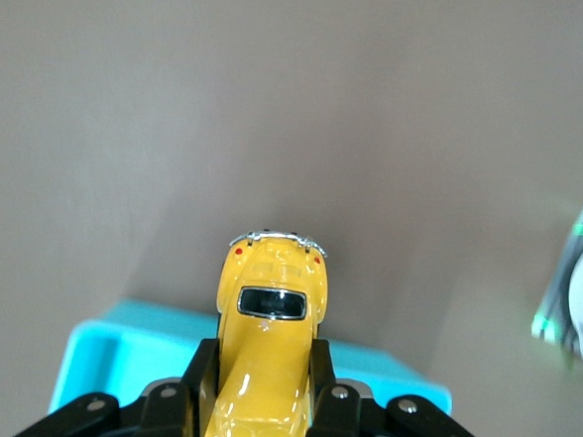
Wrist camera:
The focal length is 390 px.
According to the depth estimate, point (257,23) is 38.3 centimetres from the camera.
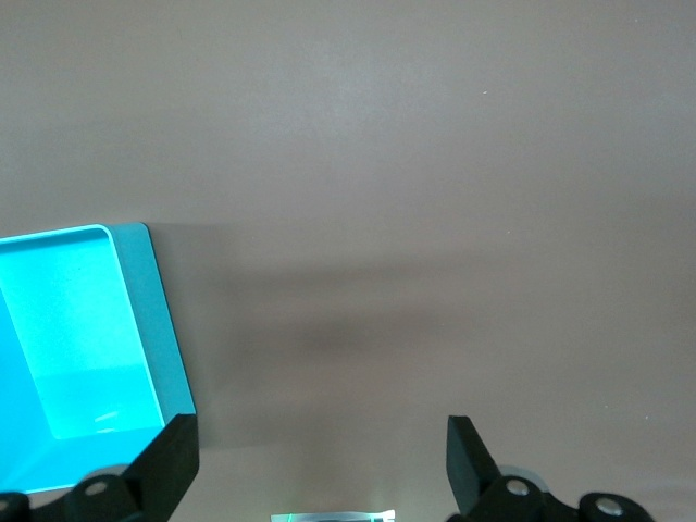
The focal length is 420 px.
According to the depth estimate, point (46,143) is 53.9 centimetres from the camera.
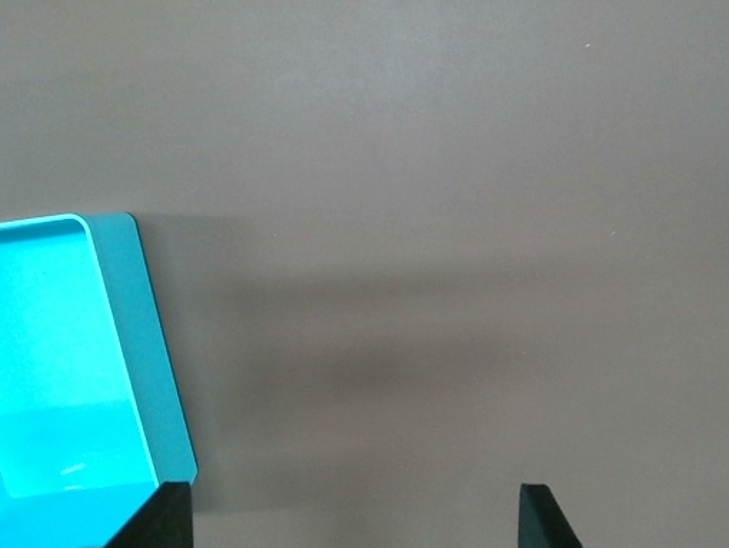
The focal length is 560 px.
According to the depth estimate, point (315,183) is 55.3 centimetres from the camera.
